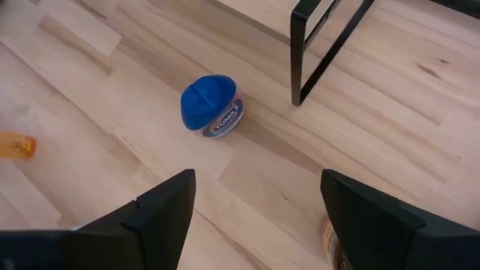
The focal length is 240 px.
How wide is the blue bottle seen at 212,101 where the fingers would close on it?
Approximately 0.068 metres
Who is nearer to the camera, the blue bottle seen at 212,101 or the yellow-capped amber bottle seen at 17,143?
The blue bottle
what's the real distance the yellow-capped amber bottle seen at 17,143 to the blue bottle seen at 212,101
Approximately 0.341 metres
